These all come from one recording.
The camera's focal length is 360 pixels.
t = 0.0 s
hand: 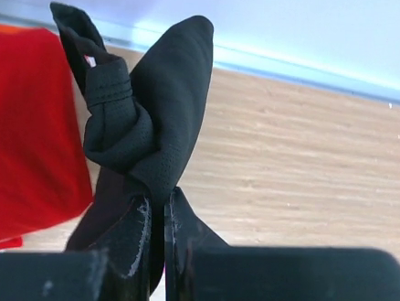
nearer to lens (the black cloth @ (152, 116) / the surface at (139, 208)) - The surface at (139, 208)
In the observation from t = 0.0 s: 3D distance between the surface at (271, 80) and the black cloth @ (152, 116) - 44.1 centimetres
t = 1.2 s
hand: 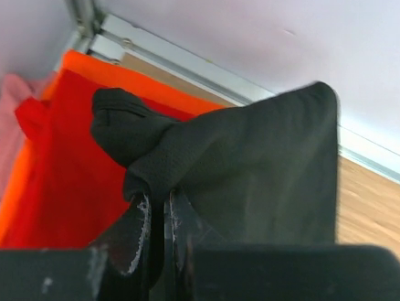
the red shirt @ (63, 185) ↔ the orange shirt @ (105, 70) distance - 11.4 centimetres
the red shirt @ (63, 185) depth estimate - 24.2 centimetres
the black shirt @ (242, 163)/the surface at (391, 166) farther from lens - The surface at (391, 166)
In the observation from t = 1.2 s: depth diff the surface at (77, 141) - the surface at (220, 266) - 22.1 centimetres
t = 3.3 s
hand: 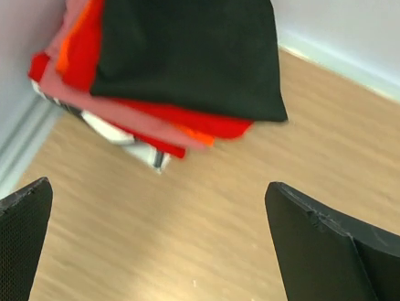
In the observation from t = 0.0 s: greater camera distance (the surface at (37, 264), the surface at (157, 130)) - The surface at (157, 130)
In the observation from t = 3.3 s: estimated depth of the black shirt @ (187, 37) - 41.9 centimetres
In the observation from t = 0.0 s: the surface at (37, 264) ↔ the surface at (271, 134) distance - 53.6 centimetres
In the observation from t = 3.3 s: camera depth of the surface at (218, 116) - 44.0 centimetres
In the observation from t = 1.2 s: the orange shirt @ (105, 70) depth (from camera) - 30.6 centimetres
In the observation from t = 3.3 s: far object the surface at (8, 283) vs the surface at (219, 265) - The surface at (219, 265)
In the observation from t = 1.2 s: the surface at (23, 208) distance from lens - 23.2 centimetres
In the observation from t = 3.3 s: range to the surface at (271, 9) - 48.5 centimetres
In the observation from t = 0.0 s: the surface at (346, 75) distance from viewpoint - 63.2 centimetres
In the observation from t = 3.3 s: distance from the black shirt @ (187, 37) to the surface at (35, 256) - 34.2 centimetres
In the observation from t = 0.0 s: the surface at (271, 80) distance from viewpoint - 56.2 centimetres
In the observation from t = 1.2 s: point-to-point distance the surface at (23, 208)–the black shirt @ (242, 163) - 15.3 centimetres
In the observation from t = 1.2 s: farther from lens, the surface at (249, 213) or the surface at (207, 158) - The surface at (249, 213)
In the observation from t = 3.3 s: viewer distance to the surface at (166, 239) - 49.1 centimetres
